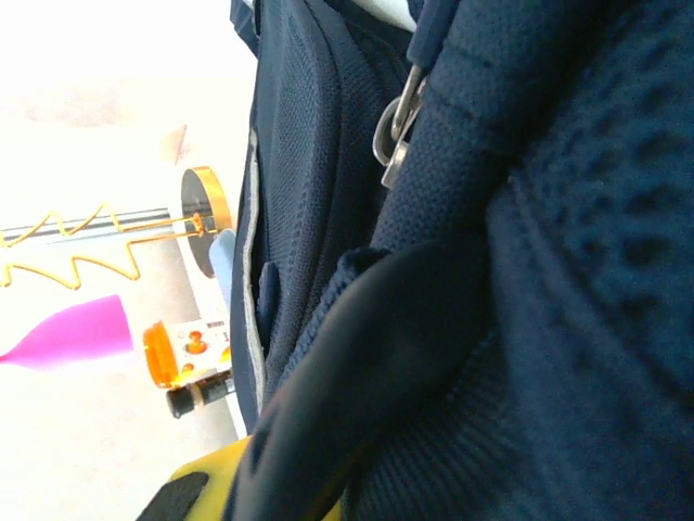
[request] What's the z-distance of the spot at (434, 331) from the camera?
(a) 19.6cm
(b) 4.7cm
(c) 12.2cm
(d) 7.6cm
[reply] d
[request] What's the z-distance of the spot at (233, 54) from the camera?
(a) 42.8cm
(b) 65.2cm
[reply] a
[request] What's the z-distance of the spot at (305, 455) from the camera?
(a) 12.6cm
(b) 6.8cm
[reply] b
